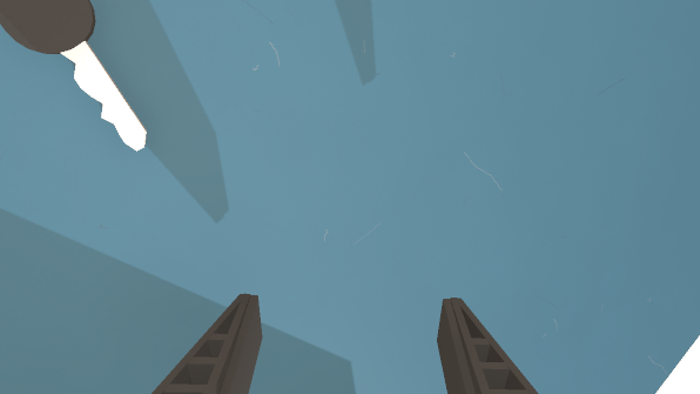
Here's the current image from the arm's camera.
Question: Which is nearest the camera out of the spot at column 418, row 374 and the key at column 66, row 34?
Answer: the key at column 66, row 34

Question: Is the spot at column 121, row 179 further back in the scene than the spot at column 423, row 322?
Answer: no

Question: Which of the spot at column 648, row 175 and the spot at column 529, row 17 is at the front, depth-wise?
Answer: the spot at column 529, row 17

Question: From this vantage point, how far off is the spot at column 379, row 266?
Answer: 149 mm

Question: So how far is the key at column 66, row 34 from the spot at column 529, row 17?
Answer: 133 mm

